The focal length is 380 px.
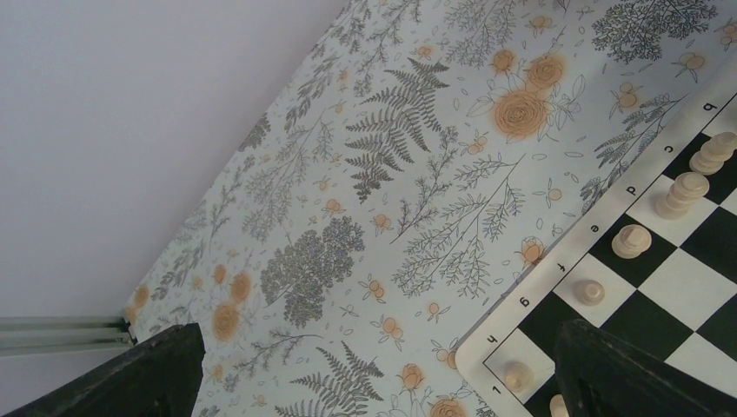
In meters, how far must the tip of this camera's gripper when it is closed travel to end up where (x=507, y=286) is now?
0.222

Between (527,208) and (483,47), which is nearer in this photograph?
(527,208)

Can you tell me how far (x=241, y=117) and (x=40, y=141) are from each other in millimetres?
194

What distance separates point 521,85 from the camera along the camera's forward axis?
325 millimetres

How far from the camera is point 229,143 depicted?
18.61 inches

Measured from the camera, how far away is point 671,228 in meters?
0.250

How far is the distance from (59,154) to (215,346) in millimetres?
244

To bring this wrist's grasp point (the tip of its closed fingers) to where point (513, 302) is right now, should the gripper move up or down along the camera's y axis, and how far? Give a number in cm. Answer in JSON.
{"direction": "down", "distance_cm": 3.7}

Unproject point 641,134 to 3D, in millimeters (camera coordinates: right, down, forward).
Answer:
(200, -54, 273)

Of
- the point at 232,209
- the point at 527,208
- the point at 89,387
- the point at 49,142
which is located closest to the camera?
the point at 89,387

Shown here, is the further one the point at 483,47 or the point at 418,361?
the point at 483,47

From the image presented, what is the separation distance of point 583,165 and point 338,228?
22.0 cm

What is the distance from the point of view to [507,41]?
0.342 m

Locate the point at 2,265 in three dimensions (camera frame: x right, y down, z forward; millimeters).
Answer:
(-374, 59, 379)

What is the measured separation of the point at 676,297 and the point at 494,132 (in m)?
0.175

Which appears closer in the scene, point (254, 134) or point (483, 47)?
point (483, 47)

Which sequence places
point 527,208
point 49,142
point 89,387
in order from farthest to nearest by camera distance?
point 49,142 → point 527,208 → point 89,387

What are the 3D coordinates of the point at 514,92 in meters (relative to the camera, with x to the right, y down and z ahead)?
(0.126, -0.100, 0.326)

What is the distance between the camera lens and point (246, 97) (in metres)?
0.447

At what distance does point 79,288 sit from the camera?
456 mm

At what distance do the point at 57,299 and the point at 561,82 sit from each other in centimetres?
59.1

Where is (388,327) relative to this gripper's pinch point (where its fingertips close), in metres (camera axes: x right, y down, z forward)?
(0.014, 0.069, 0.230)

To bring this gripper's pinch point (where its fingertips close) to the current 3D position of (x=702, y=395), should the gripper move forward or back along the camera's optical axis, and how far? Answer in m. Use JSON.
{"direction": "back", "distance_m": 0.038}

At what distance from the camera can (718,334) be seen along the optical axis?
0.745ft

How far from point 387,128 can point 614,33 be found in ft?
0.673

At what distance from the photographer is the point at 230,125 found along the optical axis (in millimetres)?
457

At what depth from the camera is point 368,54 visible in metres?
0.414
